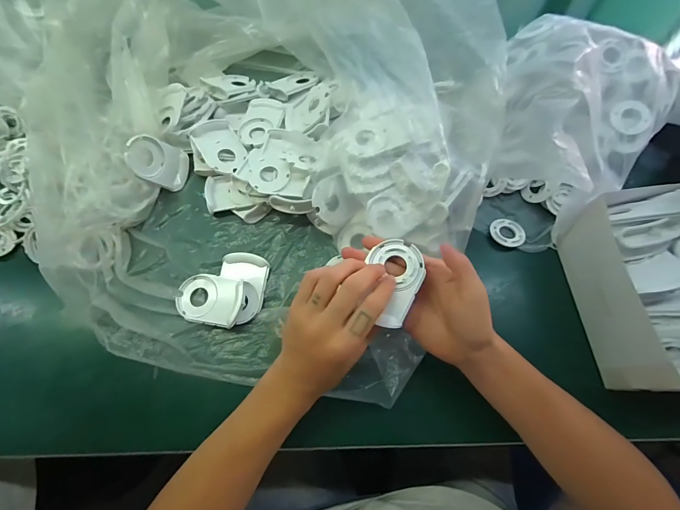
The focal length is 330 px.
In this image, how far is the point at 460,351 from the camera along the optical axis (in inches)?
12.01

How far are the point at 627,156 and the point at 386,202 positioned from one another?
0.31 meters

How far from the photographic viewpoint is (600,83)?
410 millimetres

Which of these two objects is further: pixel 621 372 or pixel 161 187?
pixel 161 187

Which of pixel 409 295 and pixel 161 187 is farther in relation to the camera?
pixel 161 187

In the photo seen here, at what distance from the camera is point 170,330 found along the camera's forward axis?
1.253 feet

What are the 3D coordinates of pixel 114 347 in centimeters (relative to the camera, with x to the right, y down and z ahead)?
(-26.2, 10.7, 38.2)

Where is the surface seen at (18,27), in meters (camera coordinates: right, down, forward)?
(-0.448, -0.316, 0.457)

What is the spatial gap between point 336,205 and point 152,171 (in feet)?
0.82

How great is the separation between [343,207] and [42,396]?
71.5 centimetres

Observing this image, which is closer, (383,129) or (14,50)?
(383,129)

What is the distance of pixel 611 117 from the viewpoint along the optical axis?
41.5cm

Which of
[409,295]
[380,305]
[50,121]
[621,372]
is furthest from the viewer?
[50,121]

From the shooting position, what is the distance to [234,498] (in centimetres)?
29.9

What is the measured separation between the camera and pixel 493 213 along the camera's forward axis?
452 mm

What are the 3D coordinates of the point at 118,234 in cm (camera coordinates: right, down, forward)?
(-28.6, -2.7, 42.6)

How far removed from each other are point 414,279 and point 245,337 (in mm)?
212

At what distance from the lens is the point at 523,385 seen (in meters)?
0.29

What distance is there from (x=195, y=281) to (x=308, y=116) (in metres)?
0.27

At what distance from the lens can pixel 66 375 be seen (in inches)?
27.46

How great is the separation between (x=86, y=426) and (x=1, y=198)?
21.31 inches

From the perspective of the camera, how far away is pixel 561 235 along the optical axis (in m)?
0.41

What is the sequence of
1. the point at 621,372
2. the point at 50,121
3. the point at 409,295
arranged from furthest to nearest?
1. the point at 50,121
2. the point at 621,372
3. the point at 409,295
